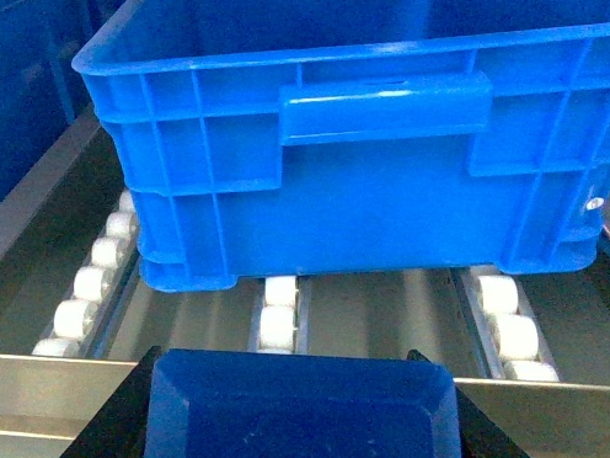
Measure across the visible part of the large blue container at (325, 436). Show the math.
Actual size ≈ 4.2 cm
Edge pixels: (148, 436), (458, 436)
Apparent size = 458 - 148 = 310 px
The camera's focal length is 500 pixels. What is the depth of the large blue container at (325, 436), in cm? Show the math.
Distance from the camera = focal length * actual size / apparent size = 500 * 4.2 / 310 = 6.8 cm
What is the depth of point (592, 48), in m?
0.232
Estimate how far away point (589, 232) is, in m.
0.303
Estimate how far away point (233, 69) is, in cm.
24.2
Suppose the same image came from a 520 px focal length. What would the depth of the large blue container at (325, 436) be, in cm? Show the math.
Distance from the camera = focal length * actual size / apparent size = 520 * 4.2 / 310 = 7.0 cm
